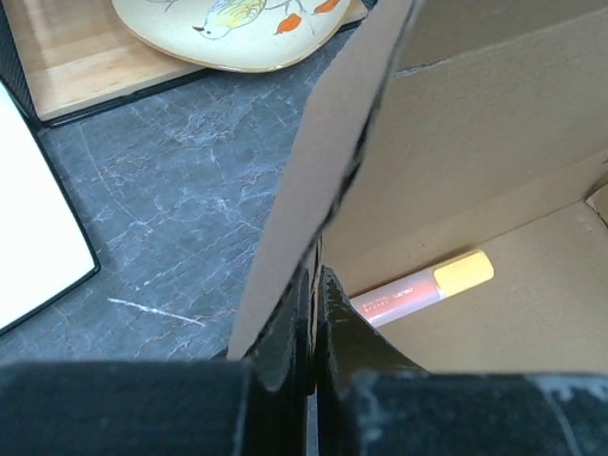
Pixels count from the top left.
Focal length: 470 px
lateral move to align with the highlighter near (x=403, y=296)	0.058 m to the right
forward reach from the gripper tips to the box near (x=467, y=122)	0.054 m
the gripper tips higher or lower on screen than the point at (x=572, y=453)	higher
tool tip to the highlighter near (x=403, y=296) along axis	0.078 m
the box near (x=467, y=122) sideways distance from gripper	0.056 m to the right
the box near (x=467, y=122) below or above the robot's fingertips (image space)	above
